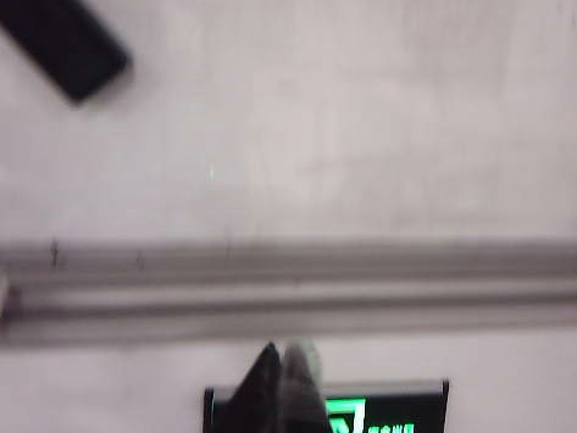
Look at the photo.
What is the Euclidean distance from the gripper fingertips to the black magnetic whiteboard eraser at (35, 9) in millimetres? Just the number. 357
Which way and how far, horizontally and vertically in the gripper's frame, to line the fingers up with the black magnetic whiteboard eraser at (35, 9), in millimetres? left: 193 and down: 39
